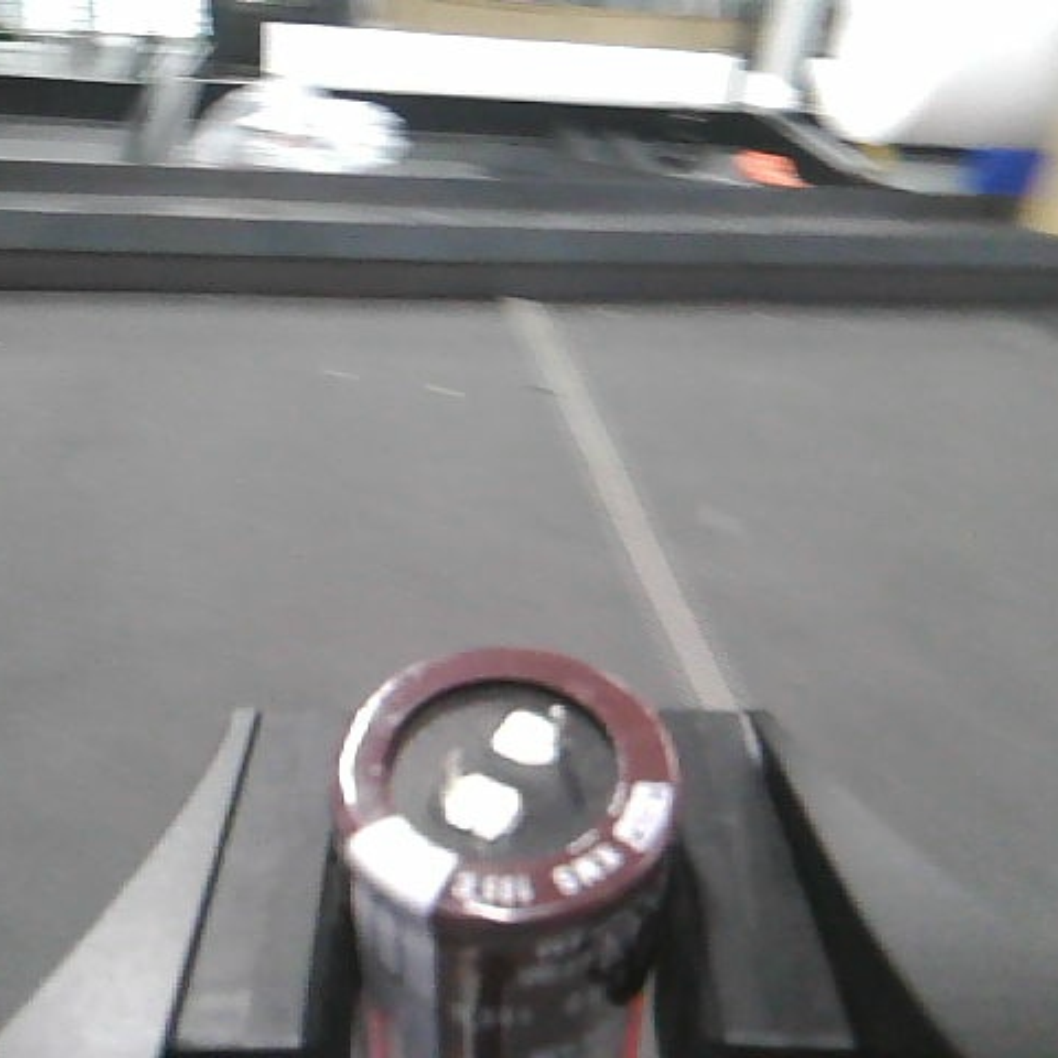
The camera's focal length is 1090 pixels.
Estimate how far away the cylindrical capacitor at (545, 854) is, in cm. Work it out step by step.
Physical span ≈ 2.7 cm
Edges: (342, 854), (666, 854)
Apparent span = 666 - 342 = 324 px
Distance = focal length * physical span / apparent span = 1090 * 2.7 / 324 = 9.1 cm
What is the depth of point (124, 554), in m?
0.69
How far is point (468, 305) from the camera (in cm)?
106.9
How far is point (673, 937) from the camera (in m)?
0.10
